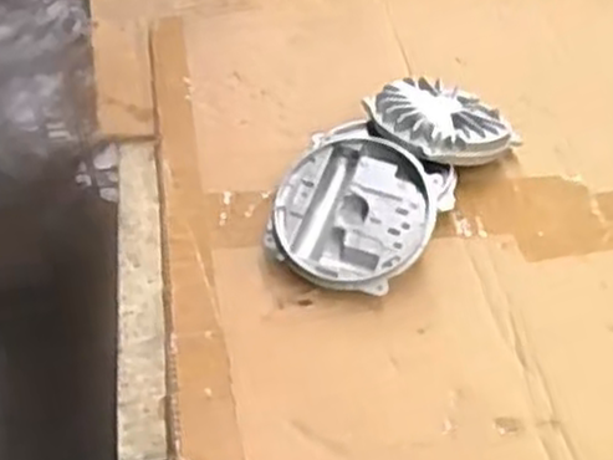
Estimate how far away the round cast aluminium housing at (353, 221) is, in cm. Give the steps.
Edges: (359, 126), (357, 294)
Real size ≈ 11.6 cm
Size in pixels = sqrt((359 - 357)^2 + (294 - 126)^2) = 168 px
Focal length ≈ 920 px
Distance = focal length * real size / size in pixels = 920 * 11.6 / 168 = 63.5 cm
